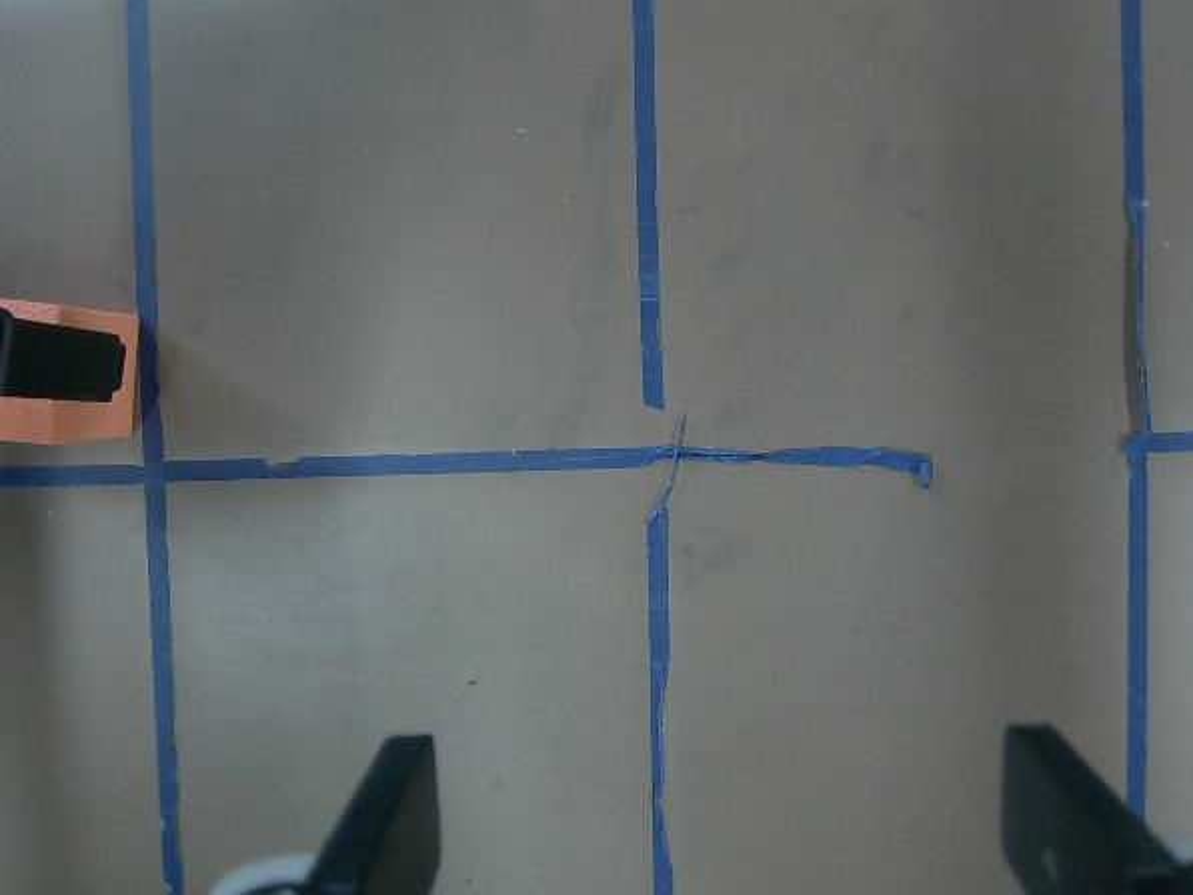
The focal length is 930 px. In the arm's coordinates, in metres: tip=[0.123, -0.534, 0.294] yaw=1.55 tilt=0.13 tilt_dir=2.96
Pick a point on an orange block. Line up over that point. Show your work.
Orange block: at (29, 419)
Going straight down, the gripper lands at: (664, 551)
Offset right in the picture ≈ -0.262 m
Offset up in the picture ≈ 0.070 m
Picture right, in the arm's axes = (cos(yaw), sin(yaw)) = (cos(1.55), sin(1.55)) = (0.021, 1.000)
Picture up, in the arm's axes = (-sin(yaw), cos(yaw)) = (-1.000, 0.021)
Move = offset right × picture right + offset up × picture up = -0.262 × (0.021, 1.000) + 0.070 × (-1.000, 0.021) = (-0.076, -0.261) m
New position = tip + move = (0.123, -0.534) + (-0.076, -0.261) = (0.047, -0.795) m
Length of the move = √((-0.076)² + (-0.261)²) = 0.272 m
Lined up to begin with (within 0.02 m)? 0.272 ≥ 0.02, so no
